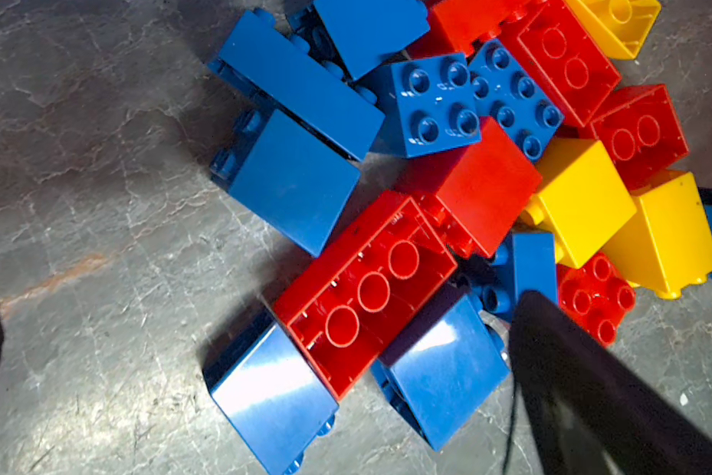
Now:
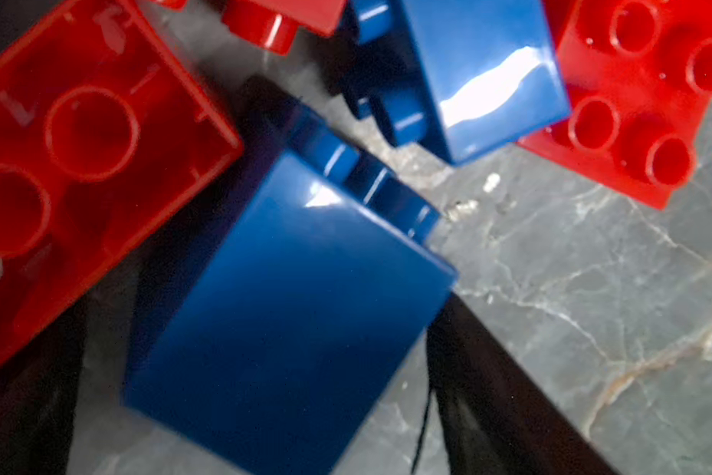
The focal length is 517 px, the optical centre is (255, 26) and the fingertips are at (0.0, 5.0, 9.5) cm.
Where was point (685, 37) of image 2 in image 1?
[598, 315]
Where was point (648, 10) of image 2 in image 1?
[587, 297]
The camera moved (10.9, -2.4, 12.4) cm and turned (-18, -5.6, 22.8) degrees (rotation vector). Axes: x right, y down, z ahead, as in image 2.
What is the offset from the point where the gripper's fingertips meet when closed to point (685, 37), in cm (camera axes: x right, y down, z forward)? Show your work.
Match in image 1: (598, 315)
Lens distortion: small, but non-square pixels can throw off triangulation
Depth by eye ~ 8.7 cm
Right of the camera = (x - centre x) * depth / focal length = (685 - 255) * 8.7 / 517 = 7.2 cm
Down from the camera = (y - centre y) * depth / focal length = (37 - 26) * 8.7 / 517 = 0.2 cm
Offset = (right, down, depth) - fingertips = (7.2, 0.2, 8.7) - (0.0, 5.0, 9.5) = (7.2, -4.8, -0.8) cm
Would closing now pinch that exact spot? no
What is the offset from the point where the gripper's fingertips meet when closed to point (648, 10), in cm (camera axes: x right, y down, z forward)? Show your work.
Match in image 1: (587, 297)
Lens distortion: small
Corrected for the turn = (587, 297) rotated by (18, 5.6, -22.8) degrees = (686, -24)
Parallax in x = 686 - 648 = 38 px
Pixels from centre = 686 - 255 = 431 px
Depth = (focal length * move right - pixels from centre * move ahead) / parallax = (517 * 10.9 - 431 * 12.4) / 38 = (5635.3 - 5344.4) / 38 = 290.9 / 38 = 7.7 cm
Right of the camera = (x - centre x) * depth / focal length = (648 - 255) * 7.7 / 517 = 5.9 cm
Down from the camera = (y - centre y) * depth / focal length = (10 - 26) * 7.7 / 517 = -0.2 cm
Offset = (right, down, depth) - fingertips = (5.9, -0.2, 7.7) - (0.0, 5.0, 9.5) = (5.9, -5.2, -1.8) cm
Would closing now pinch that exact spot? no
